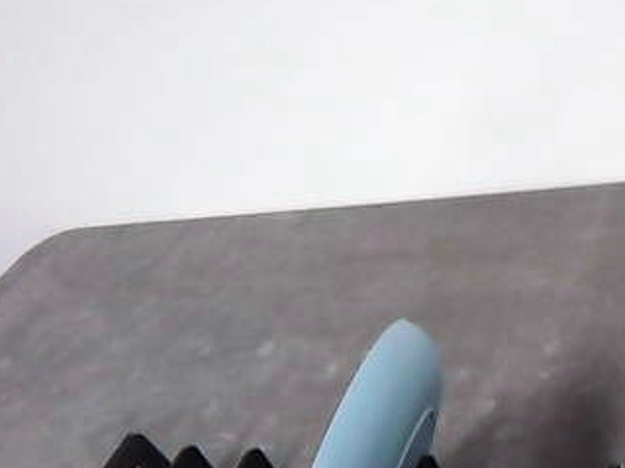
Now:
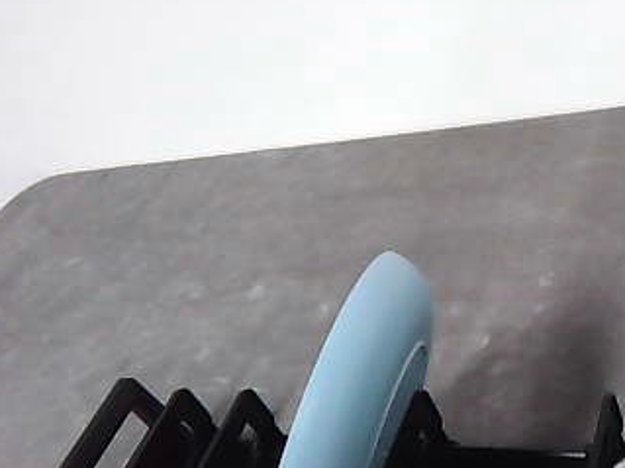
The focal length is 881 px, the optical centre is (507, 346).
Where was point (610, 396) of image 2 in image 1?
[614, 466]
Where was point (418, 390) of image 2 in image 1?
[425, 455]
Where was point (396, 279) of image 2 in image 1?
[411, 342]
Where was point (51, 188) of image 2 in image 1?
[68, 241]
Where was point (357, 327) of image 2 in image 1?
[371, 392]
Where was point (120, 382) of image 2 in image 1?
[128, 438]
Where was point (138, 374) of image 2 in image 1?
[146, 430]
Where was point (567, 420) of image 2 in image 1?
out of view
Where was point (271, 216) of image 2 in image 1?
[284, 276]
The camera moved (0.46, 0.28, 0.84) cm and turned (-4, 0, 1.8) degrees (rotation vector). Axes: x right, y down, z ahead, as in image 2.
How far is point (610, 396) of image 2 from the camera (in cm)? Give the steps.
Match in image 1: (614, 466)
Lens distortion: small
Corrected for the turn = (614, 466) rotated by (4, 0, -1.8) degrees = (616, 400)
Parallax in x = 616 − 610 = 6 px, too small to triangulate
Depth ≈ 44.5 cm
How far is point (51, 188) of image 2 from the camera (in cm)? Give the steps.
Match in image 1: (68, 241)
Lens distortion: small
Corrected for the turn = (68, 241) rotated by (4, 0, -1.8) degrees = (59, 192)
Parallax in x = 59 − 51 = 8 px, too small to triangulate
Depth ≈ 97.6 cm
